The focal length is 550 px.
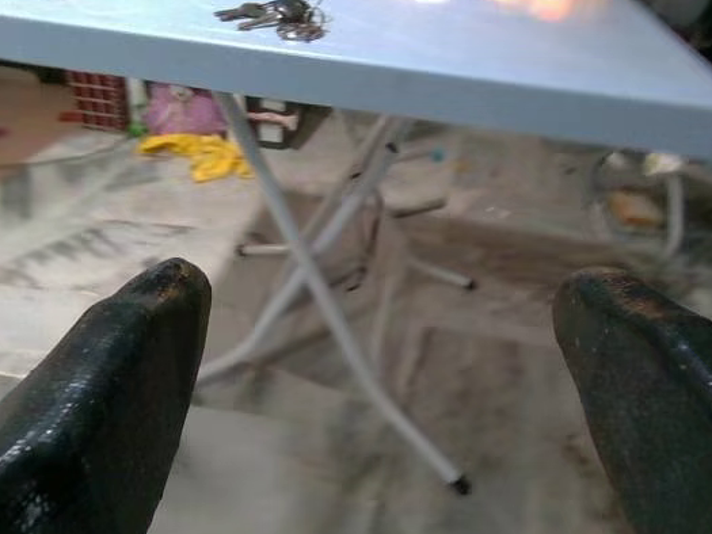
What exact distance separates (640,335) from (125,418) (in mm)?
68

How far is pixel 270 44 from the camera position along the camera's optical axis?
1.464ft

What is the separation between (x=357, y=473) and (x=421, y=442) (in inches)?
4.78

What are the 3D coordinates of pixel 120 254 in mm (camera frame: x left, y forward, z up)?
(593, 1369, 32)

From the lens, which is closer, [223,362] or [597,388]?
[597,388]

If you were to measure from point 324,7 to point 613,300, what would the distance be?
20.67 inches

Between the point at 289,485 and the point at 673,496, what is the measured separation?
924 mm

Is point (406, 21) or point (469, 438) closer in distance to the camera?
point (406, 21)

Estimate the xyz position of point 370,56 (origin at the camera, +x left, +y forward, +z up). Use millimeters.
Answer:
(-12, 438, 169)

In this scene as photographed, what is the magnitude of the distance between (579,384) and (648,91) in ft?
1.29

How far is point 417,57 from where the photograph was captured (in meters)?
0.44

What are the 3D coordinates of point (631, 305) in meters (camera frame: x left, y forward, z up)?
(-0.041, 0.083, -0.006)

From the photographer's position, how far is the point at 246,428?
99.4cm

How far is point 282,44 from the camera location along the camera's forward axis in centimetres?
44.7

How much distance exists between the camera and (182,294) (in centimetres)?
8.8

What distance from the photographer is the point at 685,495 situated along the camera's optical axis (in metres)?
0.07

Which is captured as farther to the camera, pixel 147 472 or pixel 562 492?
pixel 562 492

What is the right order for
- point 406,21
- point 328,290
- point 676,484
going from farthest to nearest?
point 328,290
point 406,21
point 676,484

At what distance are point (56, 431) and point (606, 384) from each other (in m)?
0.07

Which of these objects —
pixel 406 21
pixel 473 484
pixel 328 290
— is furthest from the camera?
pixel 473 484

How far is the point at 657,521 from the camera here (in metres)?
0.07

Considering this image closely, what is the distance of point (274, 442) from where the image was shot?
0.98 meters

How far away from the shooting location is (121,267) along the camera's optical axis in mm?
1327
